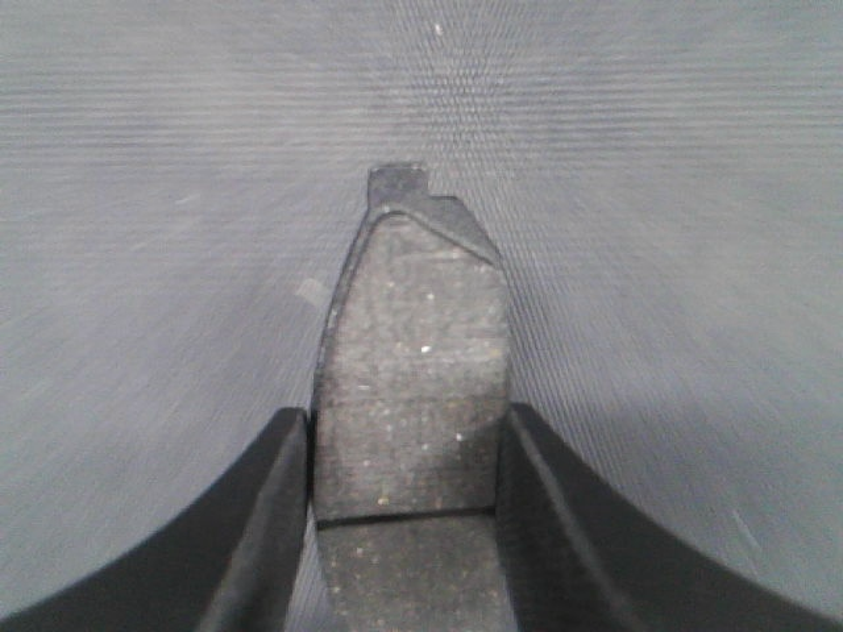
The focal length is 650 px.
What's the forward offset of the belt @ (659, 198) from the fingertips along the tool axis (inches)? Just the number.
2.4

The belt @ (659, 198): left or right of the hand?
right

